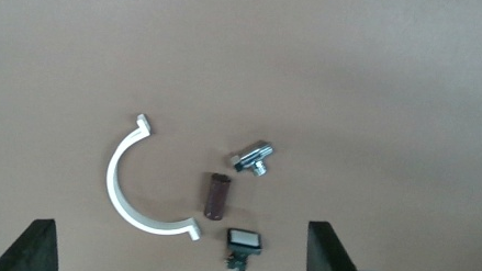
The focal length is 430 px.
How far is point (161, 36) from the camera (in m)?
0.58
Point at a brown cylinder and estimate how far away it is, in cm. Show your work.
Location: (221, 181)
Edge pixels: (212, 220), (221, 175)
Size in the image = sqrt((221 - 212)**2 + (220 - 175)**2) = 46 px
Real size ~ 6.7 cm
Depth = focal length * real size / size in the image = 430 * 6.7 / 46 = 62.6 cm
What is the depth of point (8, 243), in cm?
64.2
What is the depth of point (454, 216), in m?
0.64
